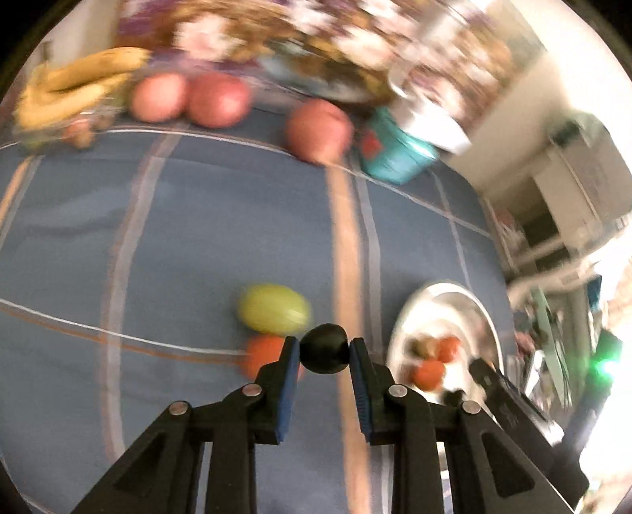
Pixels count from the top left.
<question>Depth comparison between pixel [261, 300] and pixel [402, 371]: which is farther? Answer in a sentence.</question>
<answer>Of pixel [261, 300] and pixel [402, 371], the more remote from the camera is pixel [402, 371].</answer>
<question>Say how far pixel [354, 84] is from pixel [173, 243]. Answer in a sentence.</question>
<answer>The actual distance between pixel [354, 84] and pixel [173, 243] is close to 30.0 centimetres.</answer>
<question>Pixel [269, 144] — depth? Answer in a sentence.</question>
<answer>The distance between the camera and pixel [269, 144] comes out to 26.8 centimetres.</answer>
